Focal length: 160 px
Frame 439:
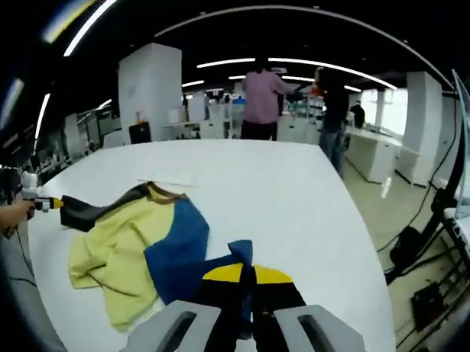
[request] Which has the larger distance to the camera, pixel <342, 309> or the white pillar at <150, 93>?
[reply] The white pillar at <150, 93>.
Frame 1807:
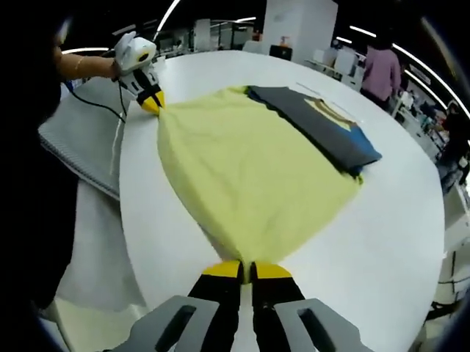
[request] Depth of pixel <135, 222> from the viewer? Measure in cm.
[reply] 14 cm.
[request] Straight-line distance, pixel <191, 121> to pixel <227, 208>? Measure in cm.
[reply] 18 cm.
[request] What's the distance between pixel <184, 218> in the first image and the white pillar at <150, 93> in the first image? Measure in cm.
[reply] 295 cm.
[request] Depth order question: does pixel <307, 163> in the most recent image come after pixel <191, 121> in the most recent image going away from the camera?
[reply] No.
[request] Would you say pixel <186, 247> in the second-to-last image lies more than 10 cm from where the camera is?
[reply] Yes.
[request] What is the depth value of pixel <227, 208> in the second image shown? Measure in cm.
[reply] 15 cm.
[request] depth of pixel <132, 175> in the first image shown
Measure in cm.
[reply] 60 cm.
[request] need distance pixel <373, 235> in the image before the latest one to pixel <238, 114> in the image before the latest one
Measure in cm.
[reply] 231 cm.
